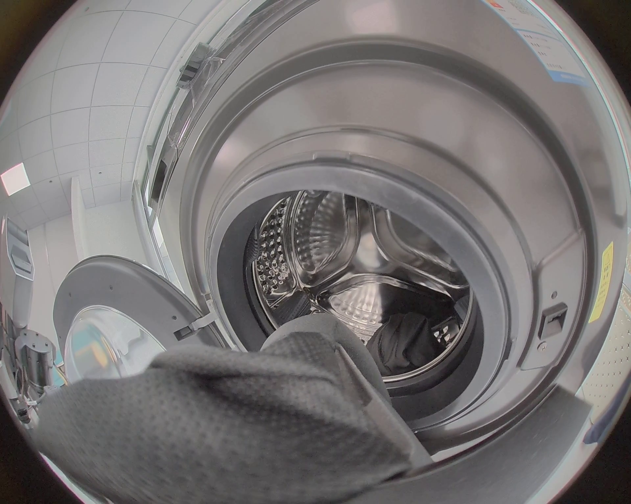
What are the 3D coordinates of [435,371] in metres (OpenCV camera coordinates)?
(0.145, 0.146, 0.152)

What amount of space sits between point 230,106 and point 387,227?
340 millimetres

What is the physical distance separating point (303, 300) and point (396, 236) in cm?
29.4

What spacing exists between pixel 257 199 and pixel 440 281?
0.401m

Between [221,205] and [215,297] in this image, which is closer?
[221,205]

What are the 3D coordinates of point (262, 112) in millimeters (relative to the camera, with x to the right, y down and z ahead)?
(-40, -103, 102)

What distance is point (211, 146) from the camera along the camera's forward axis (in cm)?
13.5

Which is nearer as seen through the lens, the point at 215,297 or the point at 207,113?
the point at 207,113

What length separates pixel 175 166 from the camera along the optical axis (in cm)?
17.2

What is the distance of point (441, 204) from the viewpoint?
69 mm

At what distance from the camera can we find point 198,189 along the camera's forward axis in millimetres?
168

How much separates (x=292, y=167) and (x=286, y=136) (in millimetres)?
27

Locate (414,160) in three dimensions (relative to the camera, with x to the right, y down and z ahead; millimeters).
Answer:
(49, -45, 72)

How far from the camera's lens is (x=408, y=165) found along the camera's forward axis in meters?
0.074

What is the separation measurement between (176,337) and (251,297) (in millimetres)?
142

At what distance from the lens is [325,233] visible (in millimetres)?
451

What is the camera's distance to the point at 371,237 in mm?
367

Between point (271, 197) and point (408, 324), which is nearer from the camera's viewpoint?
point (271, 197)

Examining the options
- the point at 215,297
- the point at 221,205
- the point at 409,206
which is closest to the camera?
the point at 409,206

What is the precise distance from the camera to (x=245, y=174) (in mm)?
128

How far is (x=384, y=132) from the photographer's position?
7.5 centimetres

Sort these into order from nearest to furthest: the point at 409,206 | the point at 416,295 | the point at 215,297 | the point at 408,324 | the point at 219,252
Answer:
the point at 409,206 < the point at 219,252 < the point at 215,297 < the point at 408,324 < the point at 416,295

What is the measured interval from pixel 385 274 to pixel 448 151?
0.345 metres
